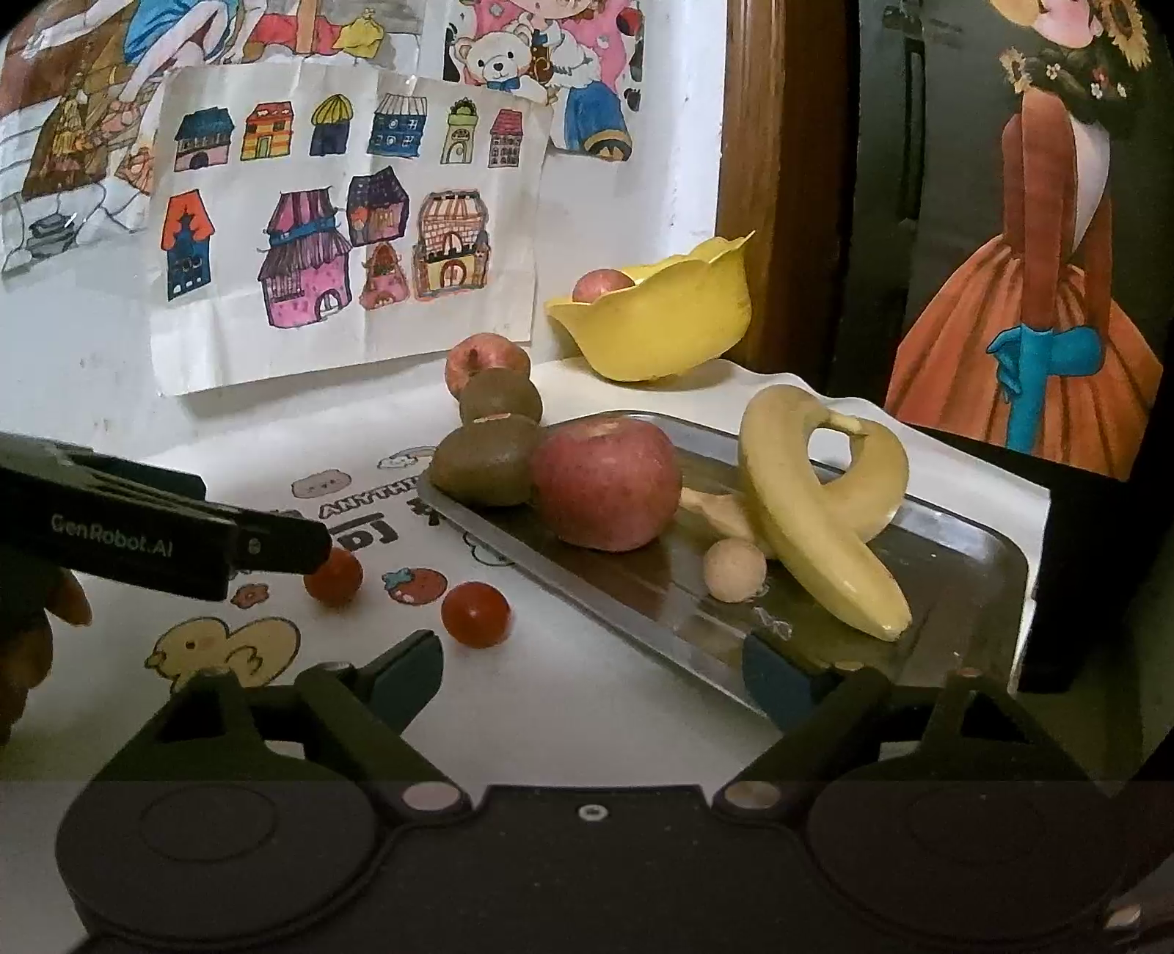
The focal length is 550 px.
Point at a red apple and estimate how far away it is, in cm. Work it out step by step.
Location: (605, 475)
Opposite edges: (535, 492), (681, 477)
Size in the image = sqrt((681 - 535)**2 + (492 - 477)**2) = 147 px
True size ~ 6.6 cm
Distance = focal length * true size / size in the image = 550 * 6.6 / 147 = 24.7 cm
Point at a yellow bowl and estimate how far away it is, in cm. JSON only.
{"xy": [687, 310], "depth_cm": 42.9}
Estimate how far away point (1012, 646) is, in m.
0.173
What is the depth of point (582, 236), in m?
0.544
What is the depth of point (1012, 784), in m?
0.047
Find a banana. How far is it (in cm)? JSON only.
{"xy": [817, 528], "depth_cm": 20.8}
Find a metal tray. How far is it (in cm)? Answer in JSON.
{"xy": [960, 574], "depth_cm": 23.8}
